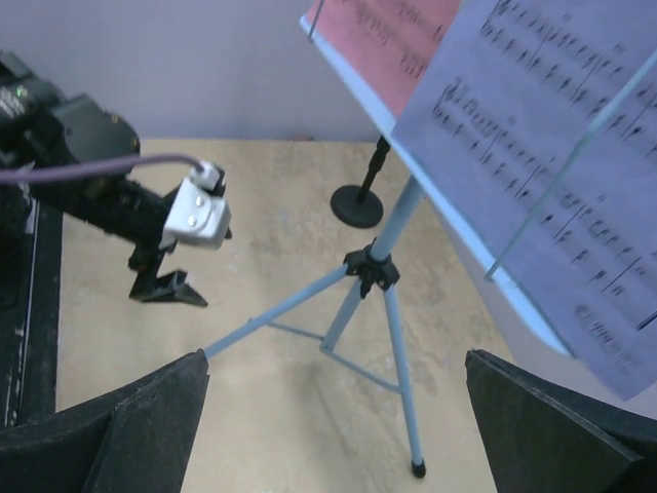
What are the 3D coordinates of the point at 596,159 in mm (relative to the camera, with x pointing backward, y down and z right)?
(-194, -39, 120)

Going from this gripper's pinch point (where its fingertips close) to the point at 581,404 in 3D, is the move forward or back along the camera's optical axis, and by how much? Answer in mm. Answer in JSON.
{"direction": "back", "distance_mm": 58}

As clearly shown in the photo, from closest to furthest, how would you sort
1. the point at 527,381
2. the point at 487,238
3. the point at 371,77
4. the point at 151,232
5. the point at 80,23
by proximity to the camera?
1. the point at 527,381
2. the point at 487,238
3. the point at 371,77
4. the point at 151,232
5. the point at 80,23

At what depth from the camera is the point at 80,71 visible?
779 millimetres

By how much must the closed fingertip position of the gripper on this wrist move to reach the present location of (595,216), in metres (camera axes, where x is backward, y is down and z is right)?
(-0.048, -0.051, 0.117)

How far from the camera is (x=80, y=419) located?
0.275 ft

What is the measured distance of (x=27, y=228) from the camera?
0.698m

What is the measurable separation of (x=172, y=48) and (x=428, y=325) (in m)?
0.663

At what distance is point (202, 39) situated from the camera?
0.795 meters

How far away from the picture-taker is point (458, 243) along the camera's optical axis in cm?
90.9

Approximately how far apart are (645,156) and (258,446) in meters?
0.555

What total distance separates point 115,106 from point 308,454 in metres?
0.706

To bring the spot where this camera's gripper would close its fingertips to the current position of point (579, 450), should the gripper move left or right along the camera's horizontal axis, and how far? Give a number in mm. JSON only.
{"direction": "right", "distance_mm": 41}

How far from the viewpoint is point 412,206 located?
1.377 ft

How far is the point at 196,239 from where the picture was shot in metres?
0.389

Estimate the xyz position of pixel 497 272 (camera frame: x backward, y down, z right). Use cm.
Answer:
(-23.2, 1.4, 8.9)

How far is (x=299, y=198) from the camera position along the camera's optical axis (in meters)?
0.891

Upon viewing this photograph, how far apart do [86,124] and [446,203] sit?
0.929ft

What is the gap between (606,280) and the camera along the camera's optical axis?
189 millimetres

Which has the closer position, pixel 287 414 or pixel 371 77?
pixel 371 77

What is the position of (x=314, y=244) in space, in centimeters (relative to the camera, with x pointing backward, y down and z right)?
(-82.5, -0.3, -2.5)

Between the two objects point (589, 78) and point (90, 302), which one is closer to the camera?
point (589, 78)

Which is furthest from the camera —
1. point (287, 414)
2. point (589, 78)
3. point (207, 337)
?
point (207, 337)

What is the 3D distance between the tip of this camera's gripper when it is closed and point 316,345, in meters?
0.565

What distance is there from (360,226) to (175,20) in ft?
1.592

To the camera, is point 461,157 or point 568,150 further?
point 461,157

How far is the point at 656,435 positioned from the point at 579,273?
0.152 meters
